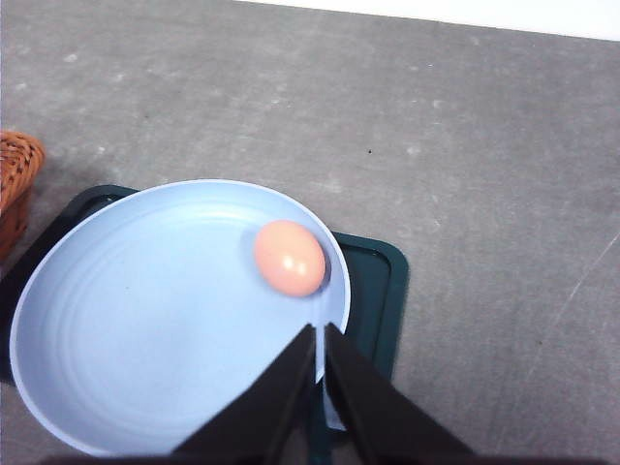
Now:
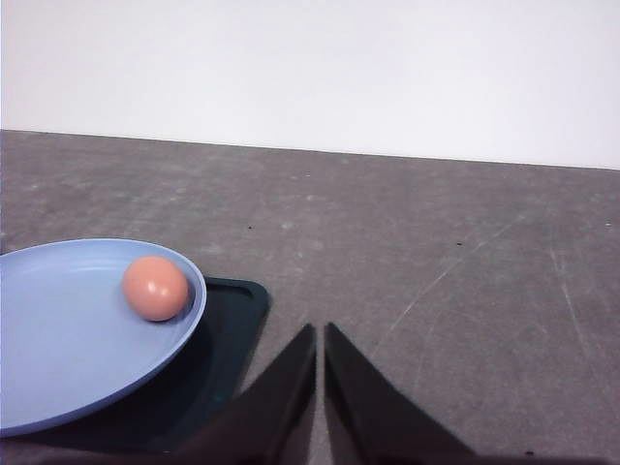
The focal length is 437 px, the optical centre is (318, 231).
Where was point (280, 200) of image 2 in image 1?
[401, 106]
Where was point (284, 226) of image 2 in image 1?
[410, 150]
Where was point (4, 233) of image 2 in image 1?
[103, 149]
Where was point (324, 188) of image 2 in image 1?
[452, 87]
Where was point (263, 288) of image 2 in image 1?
[399, 251]
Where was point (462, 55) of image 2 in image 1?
out of view
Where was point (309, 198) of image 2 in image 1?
[436, 104]
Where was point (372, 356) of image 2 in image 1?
[536, 359]
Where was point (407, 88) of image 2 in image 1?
out of view
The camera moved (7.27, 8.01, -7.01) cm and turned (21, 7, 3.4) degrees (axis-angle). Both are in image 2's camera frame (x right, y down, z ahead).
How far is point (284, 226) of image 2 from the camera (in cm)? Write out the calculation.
Same point in image 1: (410, 150)
Lens distortion: small
With the camera's turn undone = (410, 150) rotated by (-21, -7, -3.4) degrees = (355, 308)
Shift in y = 308 − 226 = 82 px
Pixels from centre = 308 − 231 = 77 px
Depth = (focal length × move down − pixels from centre × move ahead) / shift = (437 × 8.01 − 77 × (-7.01)) / 82 = (3500.37 − (-539.77)) / 82 = 4040.14 / 82 = 49.3 cm
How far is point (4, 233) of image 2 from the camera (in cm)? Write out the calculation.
Same point in image 1: (103, 149)
Lens distortion: small
With the camera's turn undone = (103, 149) rotated by (-21, -7, -3.4) degrees = (31, 327)
Shift in y = 327 − 233 = 94 px
Pixels from centre = 327 − 231 = 96 px
Depth = (focal length × move down − pixels from centre × move ahead) / shift = (437 × 8.01 − 96 × (-7.01)) / 94 = (3500.37 − (-672.96)) / 94 = 4173.33 / 94 = 44.4 cm
